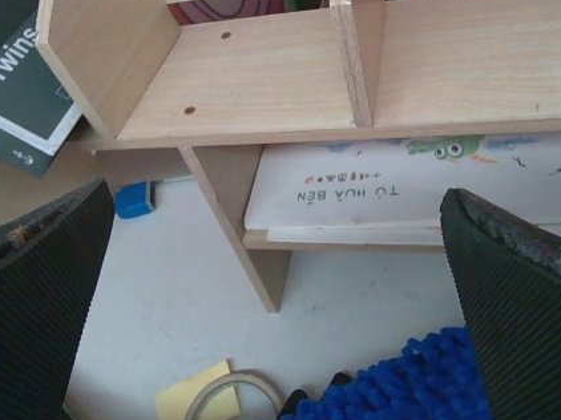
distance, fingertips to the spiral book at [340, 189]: 30 cm.
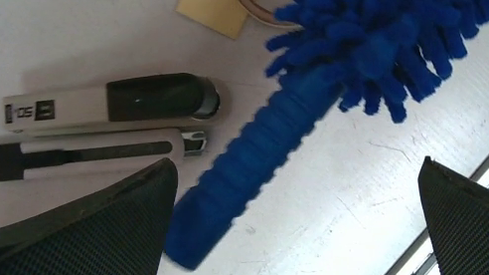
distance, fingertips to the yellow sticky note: 20 cm.
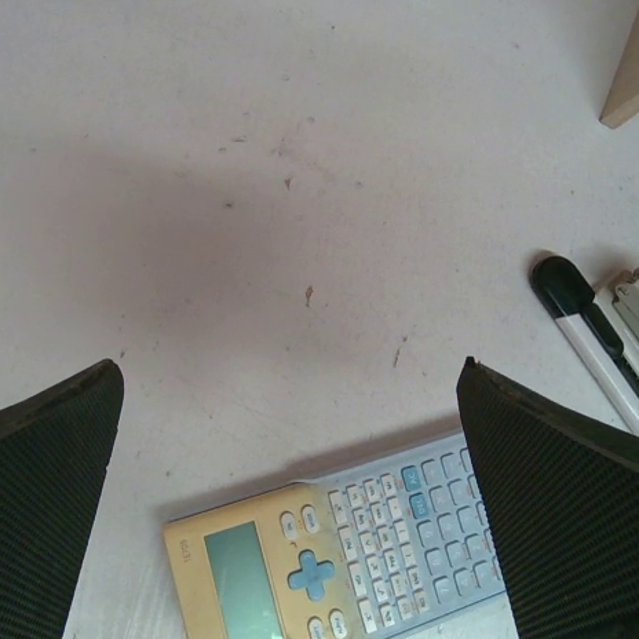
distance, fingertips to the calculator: 14 cm.
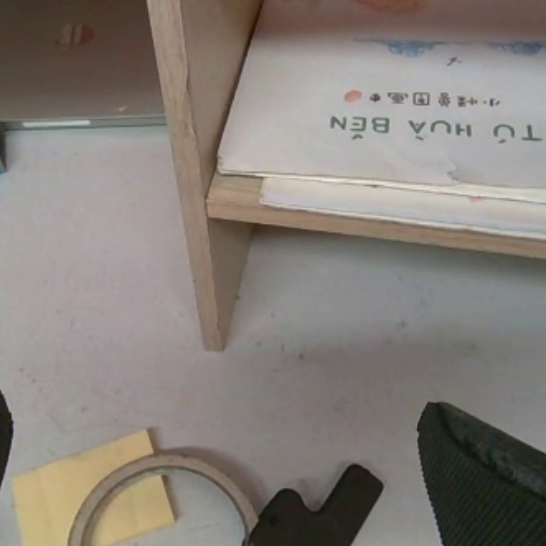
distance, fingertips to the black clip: 18 cm.
